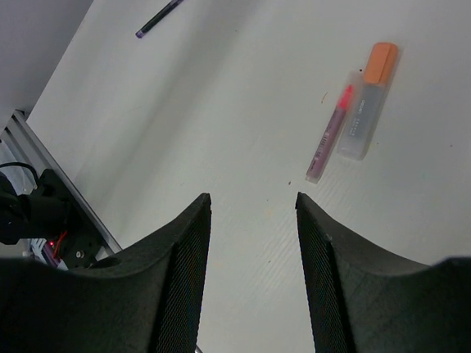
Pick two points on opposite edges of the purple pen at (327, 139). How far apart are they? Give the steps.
True size ≈ 10.7 cm
Opposite edges: (310, 181), (352, 84)
Size in the image = √((352 − 310)² + (181 − 84)²) = 106 px
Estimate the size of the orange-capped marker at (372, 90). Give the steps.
True size ≈ 11.5 cm
Opposite edges: (349, 156), (389, 43)
Size in the image = √((389 − 349)² + (156 − 43)²) = 120 px
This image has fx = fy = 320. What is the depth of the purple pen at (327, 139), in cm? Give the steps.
Depth = focal length × true size / size in the image = 320 × 10.7 / 106 = 32.3 cm
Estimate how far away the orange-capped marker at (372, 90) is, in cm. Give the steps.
Depth = focal length × true size / size in the image = 320 × 11.5 / 120 = 30.7 cm
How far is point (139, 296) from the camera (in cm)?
5.8
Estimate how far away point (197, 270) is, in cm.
11.1
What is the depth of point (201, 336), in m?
0.350
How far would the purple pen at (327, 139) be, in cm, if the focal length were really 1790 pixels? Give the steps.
Depth = focal length × true size / size in the image = 1790 × 10.7 / 106 = 180.7 cm
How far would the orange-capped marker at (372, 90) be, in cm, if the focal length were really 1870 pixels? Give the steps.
Depth = focal length × true size / size in the image = 1870 × 11.5 / 120 = 179.2 cm
